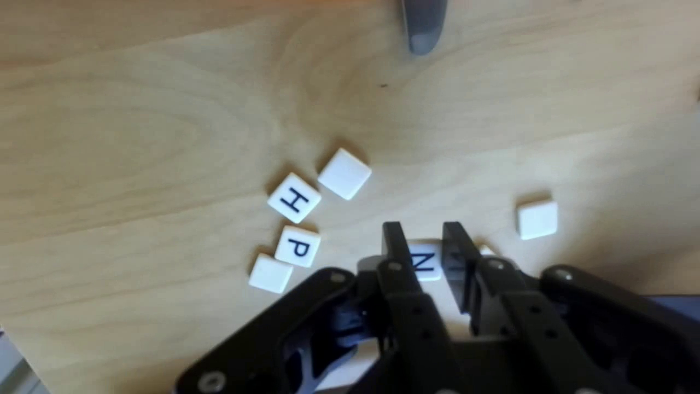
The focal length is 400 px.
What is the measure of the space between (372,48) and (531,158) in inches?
3.59

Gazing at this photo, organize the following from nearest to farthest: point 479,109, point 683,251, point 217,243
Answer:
point 479,109 → point 217,243 → point 683,251

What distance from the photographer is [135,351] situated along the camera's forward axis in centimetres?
22.6

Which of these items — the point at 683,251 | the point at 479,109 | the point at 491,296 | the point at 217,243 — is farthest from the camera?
the point at 683,251

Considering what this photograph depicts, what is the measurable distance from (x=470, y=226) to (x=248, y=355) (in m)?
0.14

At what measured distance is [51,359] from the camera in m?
0.22

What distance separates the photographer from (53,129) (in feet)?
0.56

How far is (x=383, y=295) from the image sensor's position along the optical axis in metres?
0.11

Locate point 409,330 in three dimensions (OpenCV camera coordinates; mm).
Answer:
(13, 30, 90)

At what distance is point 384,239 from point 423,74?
0.07 m

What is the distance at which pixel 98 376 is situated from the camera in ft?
0.76

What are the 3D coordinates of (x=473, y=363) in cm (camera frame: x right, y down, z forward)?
(2.7, 3.6, 8.8)

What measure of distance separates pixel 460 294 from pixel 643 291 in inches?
6.24

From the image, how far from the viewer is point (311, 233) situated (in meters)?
0.20

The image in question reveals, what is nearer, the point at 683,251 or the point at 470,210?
the point at 470,210

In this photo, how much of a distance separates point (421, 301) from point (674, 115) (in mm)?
168

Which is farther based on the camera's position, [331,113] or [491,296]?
[331,113]

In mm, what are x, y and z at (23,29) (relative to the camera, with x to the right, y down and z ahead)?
(-125, -65, 153)

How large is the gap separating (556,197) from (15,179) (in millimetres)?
253

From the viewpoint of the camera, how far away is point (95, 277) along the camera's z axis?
0.20 m

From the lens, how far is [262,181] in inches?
7.32

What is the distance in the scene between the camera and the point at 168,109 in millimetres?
169

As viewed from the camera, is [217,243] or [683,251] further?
[683,251]
